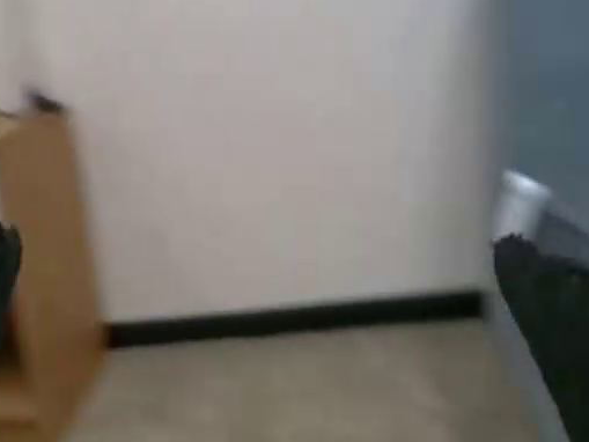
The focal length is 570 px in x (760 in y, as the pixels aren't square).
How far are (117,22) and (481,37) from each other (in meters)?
0.71

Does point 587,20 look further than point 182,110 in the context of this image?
No

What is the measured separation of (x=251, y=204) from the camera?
3.920 ft

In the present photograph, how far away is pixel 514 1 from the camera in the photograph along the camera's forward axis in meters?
0.97

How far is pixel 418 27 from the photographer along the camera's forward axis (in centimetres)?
112.2

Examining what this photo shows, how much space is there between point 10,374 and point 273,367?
0.53 metres

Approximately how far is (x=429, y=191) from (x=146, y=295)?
624 mm

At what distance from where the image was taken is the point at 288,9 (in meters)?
1.12

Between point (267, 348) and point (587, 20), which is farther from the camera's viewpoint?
point (267, 348)

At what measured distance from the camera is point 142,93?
1162 millimetres

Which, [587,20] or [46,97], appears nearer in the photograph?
[587,20]

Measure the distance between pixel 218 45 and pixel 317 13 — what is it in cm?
20.0

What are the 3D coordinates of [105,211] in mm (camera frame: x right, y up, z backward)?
(-419, 17, -1209)

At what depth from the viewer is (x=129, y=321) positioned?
1259 mm

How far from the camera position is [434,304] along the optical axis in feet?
4.01

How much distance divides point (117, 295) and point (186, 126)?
0.34 m

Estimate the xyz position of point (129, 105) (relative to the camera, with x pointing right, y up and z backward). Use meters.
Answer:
(-0.352, 0.184, -1.168)

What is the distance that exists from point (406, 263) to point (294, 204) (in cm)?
24.6

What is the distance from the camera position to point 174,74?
3.781ft

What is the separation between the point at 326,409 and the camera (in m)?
1.01

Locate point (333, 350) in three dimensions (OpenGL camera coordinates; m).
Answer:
(0.076, -0.198, -1.174)
